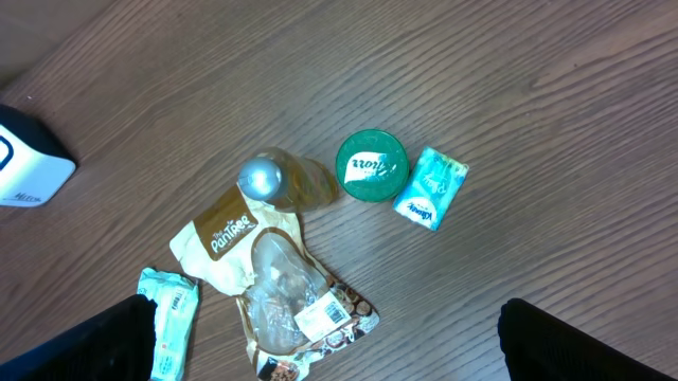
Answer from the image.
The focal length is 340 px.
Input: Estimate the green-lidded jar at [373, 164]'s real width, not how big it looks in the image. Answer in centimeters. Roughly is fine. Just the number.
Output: 6
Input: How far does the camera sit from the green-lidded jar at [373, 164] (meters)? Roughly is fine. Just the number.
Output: 0.30
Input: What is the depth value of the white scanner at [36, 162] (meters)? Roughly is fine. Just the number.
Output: 0.41
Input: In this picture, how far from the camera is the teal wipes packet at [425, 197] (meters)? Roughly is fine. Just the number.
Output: 0.35
